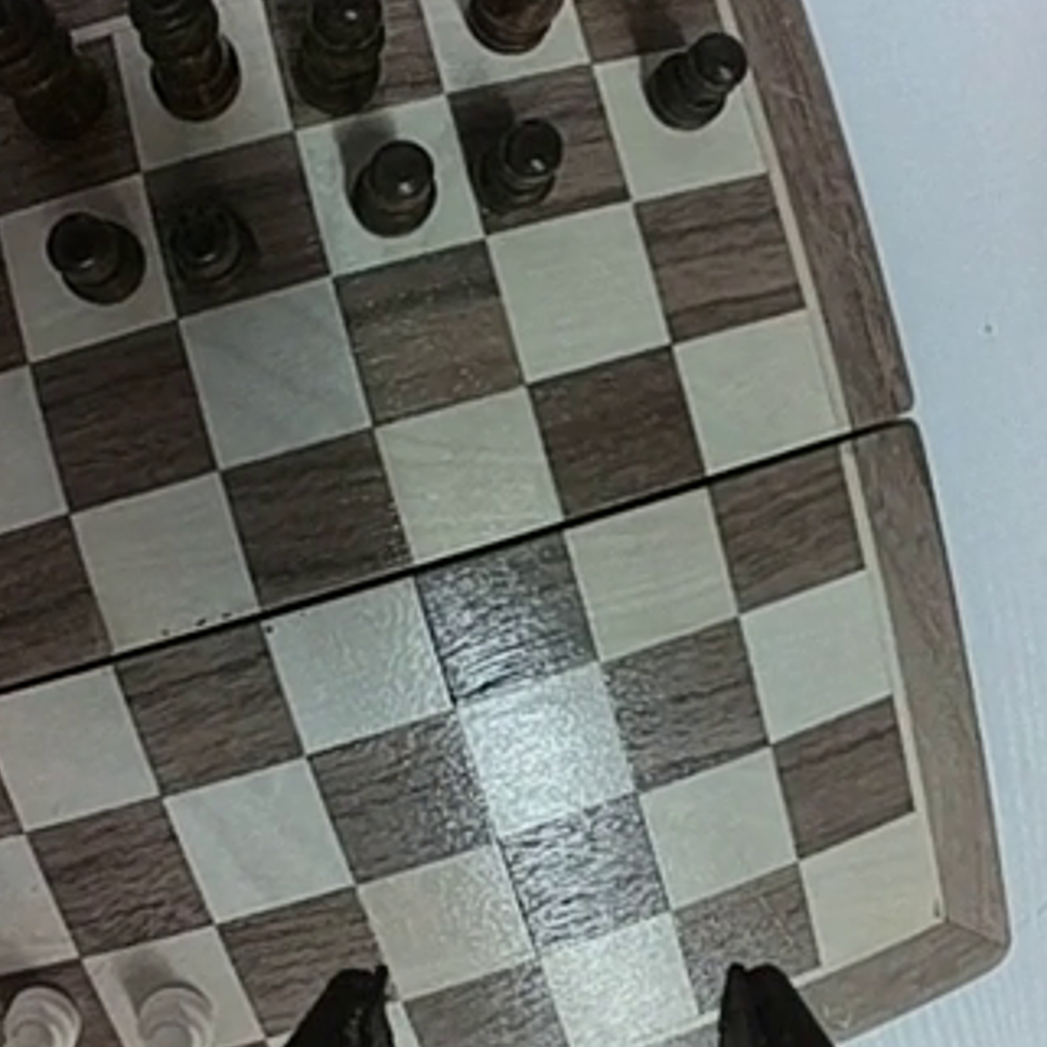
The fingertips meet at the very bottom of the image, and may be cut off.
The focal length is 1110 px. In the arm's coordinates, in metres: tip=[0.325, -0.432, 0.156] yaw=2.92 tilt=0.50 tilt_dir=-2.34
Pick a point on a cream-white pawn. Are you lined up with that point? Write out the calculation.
Cream-white pawn: pixel (44, 1022)
Spot straight below the gripper: (396, 706)
Error right in the picture ≈ -0.077 m
Error up in the picture ≈ -0.066 m
Picture right, in the arm's axes = (cos(yaw), sin(yaw)) = (cos(2.92), sin(2.92)) = (-0.976, 0.220)
Picture up, in the arm's axes = (-sin(yaw), cos(yaw)) = (-0.220, -0.976)
Move = error right × picture right + error up × picture up = -0.077 × (-0.976, 0.220) + (-0.066) × (-0.220, -0.976) = (0.090, 0.047) m
Target = tip + move = (0.325, -0.432) + (0.090, 0.047) = (0.415, -0.385) m
Distance to move = √(0.090² + 0.047²) = 0.102 m
Lined up (within 0.02 m)? 0.102 ≥ 0.02, so no
